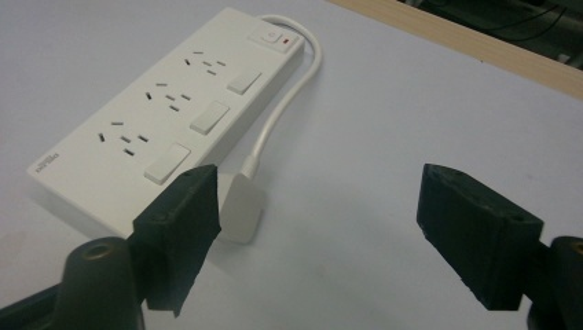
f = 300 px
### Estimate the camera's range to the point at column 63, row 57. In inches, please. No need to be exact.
Around 11 in.

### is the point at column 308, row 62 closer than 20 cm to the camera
No.

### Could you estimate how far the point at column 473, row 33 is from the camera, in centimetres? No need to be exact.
Around 38 cm.

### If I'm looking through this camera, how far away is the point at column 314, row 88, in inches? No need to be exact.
Around 11 in.

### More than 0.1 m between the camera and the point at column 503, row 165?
Yes.

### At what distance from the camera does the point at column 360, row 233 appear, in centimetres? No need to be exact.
Around 20 cm.

